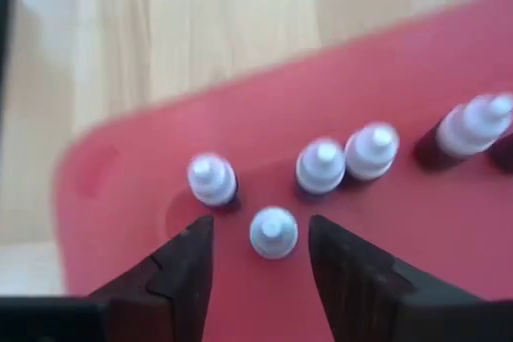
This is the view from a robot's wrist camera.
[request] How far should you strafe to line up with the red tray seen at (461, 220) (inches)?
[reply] 3.4 in right
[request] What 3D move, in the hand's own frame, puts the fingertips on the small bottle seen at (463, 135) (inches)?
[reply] 2.7 in right / 1.2 in up / 0.6 in forward
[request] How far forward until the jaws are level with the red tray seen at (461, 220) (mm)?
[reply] about 29 mm
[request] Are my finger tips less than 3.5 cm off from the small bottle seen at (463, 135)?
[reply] no
